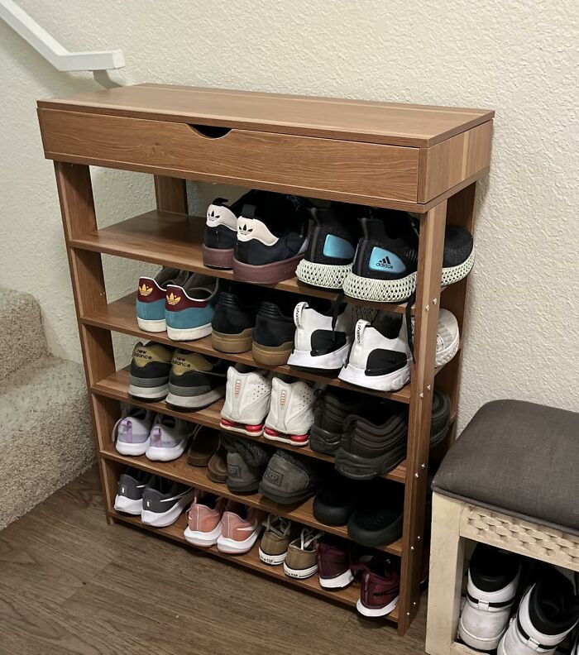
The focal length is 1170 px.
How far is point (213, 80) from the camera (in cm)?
222.7
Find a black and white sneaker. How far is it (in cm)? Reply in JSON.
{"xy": [385, 259], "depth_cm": 186.5}
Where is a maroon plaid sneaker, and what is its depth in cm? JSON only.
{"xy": [378, 588], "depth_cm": 210.8}
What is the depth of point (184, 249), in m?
2.131
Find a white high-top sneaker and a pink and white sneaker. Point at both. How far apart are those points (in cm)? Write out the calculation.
White high-top sneaker: pixel (488, 597), depth ≈ 201.6 cm
Pink and white sneaker: pixel (246, 401), depth ≈ 210.5 cm
Gap in the image plane ≈ 53.5 cm
Depth gap = 210.5 − 201.6 = 8.9 cm
Total distance = √(gap in the image plane² + depth gap²) = √(53.5² + 8.9²) = 54.2 cm
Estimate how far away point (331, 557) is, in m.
2.157
